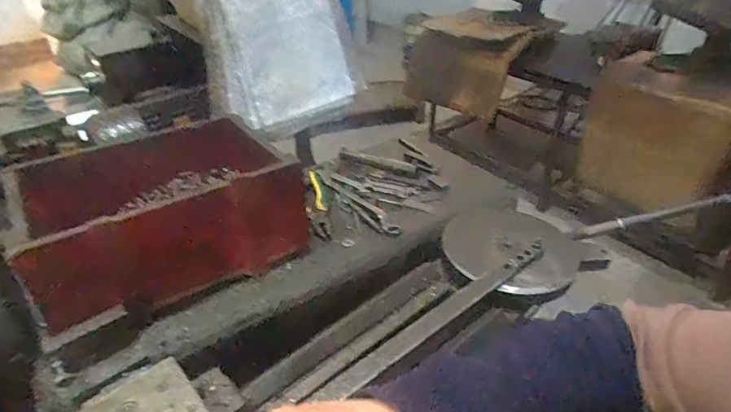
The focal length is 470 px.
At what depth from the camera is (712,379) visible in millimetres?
286

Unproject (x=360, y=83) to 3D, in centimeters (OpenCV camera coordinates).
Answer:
(-1.2, -27.3, 103.8)

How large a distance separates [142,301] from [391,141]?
0.615 meters

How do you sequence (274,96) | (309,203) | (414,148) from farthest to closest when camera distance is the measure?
1. (414,148)
2. (274,96)
3. (309,203)

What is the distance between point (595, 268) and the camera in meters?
0.660

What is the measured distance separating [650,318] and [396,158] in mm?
708

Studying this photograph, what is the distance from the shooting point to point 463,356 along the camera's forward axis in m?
0.534

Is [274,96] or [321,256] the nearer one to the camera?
[321,256]

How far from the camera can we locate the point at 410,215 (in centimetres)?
82.3

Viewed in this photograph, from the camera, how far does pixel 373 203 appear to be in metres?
0.850

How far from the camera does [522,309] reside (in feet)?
1.954

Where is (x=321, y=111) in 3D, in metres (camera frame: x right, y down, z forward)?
(-0.095, -0.200, 0.994)

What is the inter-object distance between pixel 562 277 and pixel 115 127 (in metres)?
0.809

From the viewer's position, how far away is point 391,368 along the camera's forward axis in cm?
51.7

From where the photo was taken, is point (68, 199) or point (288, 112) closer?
point (68, 199)

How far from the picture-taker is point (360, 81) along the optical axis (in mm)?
1034

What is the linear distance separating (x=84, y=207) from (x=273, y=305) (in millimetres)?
358

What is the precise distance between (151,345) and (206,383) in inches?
5.67

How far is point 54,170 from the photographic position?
71.5 centimetres

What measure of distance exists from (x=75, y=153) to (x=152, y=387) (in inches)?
17.94

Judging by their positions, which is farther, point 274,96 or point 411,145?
point 411,145

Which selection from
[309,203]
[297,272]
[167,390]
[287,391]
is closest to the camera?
[167,390]

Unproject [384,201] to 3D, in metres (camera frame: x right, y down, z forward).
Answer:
(0.035, -0.008, 0.860)
